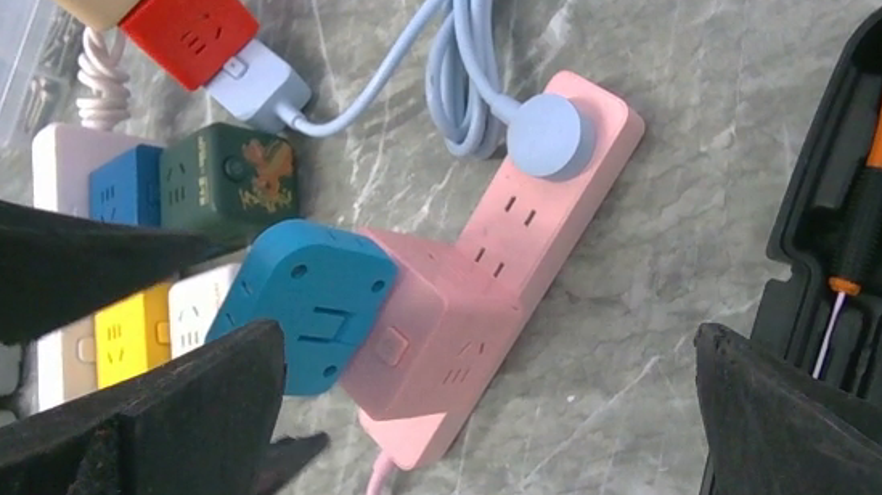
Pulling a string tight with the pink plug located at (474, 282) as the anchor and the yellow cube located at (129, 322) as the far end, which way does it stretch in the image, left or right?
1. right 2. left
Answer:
2. left
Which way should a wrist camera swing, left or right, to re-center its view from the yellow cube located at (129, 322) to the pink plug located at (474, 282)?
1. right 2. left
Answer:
1. right
